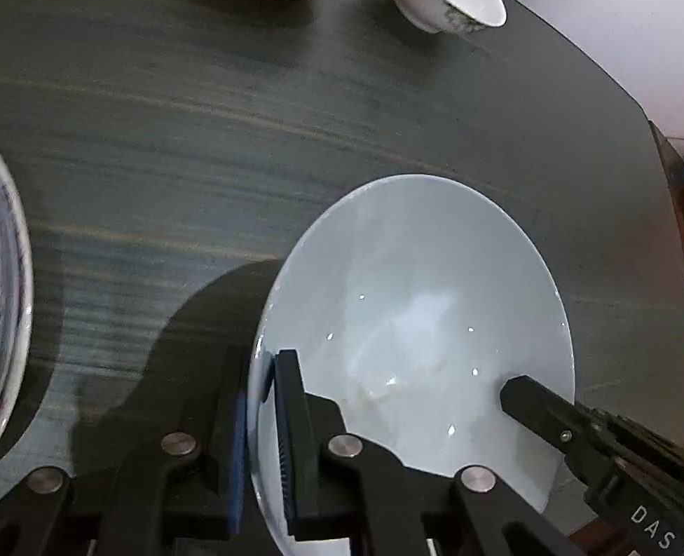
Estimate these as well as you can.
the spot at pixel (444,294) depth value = 0.18 meters
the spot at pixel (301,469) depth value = 0.07 meters
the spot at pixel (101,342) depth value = 0.16 meters
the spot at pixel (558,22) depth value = 0.66 meters
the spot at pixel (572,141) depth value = 0.40 meters
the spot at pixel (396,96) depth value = 0.27 meters
